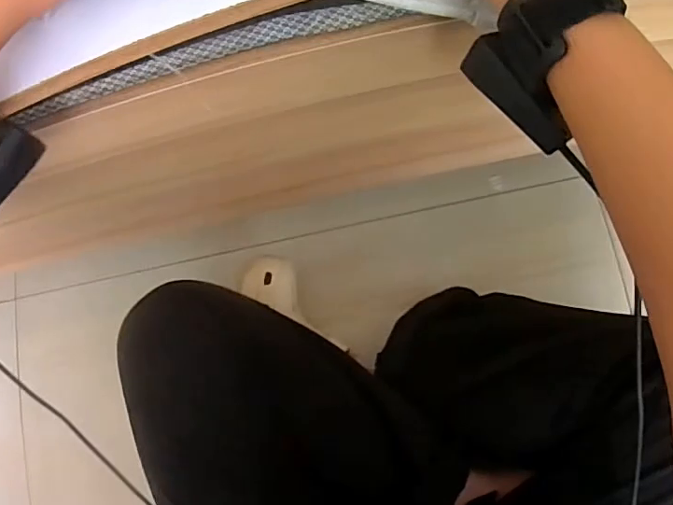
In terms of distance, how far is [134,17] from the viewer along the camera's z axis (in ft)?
0.903

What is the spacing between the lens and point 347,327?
72.1cm

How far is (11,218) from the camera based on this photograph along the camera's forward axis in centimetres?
46.6

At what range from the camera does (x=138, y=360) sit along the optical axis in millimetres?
452

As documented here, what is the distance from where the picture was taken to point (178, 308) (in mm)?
459

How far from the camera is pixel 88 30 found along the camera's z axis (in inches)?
10.84

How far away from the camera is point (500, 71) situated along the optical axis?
0.280 meters
